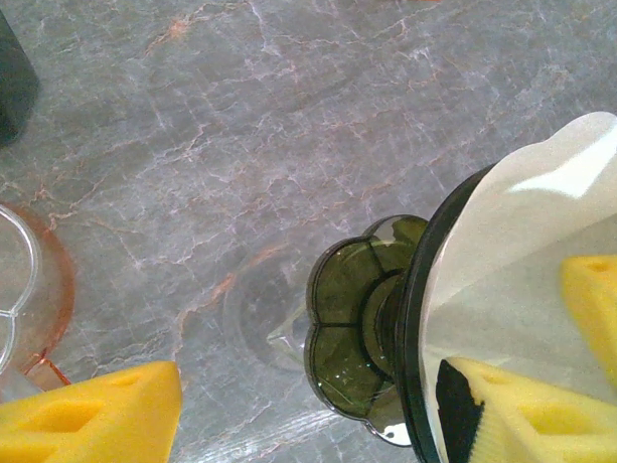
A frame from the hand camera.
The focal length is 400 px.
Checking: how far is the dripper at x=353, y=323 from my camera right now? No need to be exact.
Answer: about 16 centimetres
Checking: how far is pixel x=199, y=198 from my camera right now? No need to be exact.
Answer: about 26 centimetres
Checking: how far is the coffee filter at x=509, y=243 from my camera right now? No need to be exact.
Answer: about 12 centimetres
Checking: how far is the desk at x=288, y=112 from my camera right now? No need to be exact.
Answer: about 29 centimetres
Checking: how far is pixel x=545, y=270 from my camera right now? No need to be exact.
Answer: about 13 centimetres
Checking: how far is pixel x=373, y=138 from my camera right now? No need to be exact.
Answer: about 32 centimetres
